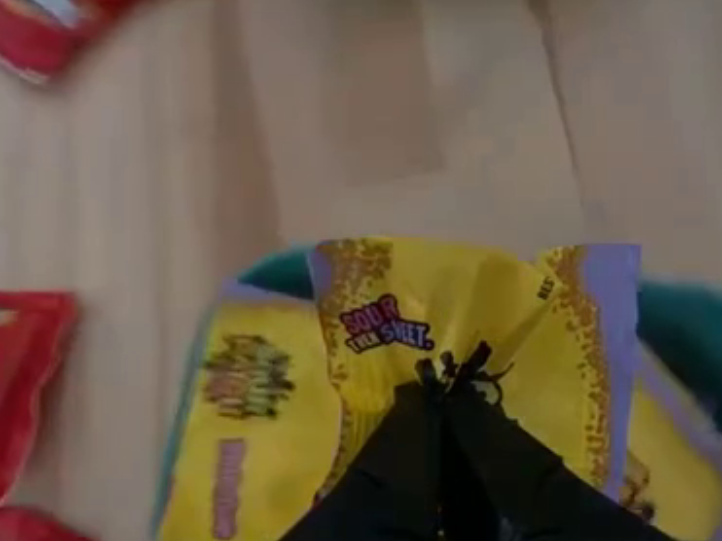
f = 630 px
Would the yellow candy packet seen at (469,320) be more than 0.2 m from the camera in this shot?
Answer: nope
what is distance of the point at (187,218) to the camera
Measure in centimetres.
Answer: 25.1 cm
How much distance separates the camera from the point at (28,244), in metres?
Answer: 0.258 m
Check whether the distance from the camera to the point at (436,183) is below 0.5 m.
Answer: yep
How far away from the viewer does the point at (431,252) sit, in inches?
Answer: 4.1 in
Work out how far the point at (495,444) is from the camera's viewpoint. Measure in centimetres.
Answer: 7.9 cm
